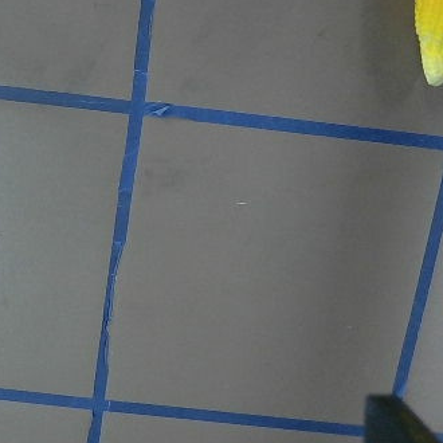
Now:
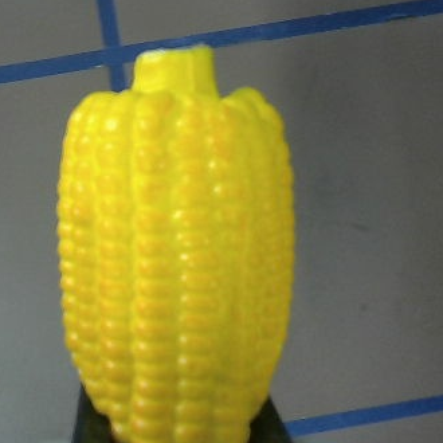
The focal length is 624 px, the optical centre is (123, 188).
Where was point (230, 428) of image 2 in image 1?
moved
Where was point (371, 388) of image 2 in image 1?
[306, 105]
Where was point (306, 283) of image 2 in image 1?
[282, 0]
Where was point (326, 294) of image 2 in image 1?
[295, 14]
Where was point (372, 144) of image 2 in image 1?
out of view
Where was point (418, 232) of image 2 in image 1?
out of view
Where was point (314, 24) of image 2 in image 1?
out of view
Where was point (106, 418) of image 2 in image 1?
on the gripper
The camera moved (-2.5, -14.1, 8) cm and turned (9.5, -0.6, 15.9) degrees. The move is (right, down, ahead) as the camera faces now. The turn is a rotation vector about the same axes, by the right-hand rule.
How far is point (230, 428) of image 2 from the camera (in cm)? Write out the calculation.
In image 1: it moved, so can't triangulate
Depth ≈ 12.7 cm
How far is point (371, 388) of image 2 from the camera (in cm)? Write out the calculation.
In image 1: (306, 105)
Lens distortion: small
Without the rotation = (306, 105) rotated by (-9.5, 0.6, -15.9) degrees = (295, 160)
Disparity in y = 160 - 388 = -228 px
Pixels from centre = 160 - 188 = -28 px
Depth = (focal length · move down - pixels from centre · move ahead) / disparity = (624 · (-14.1) - (-28) · 8) / (-228) = (-8798.4 - (-224)) / (-228) = -8574.4 / (-228) = 37.6 cm
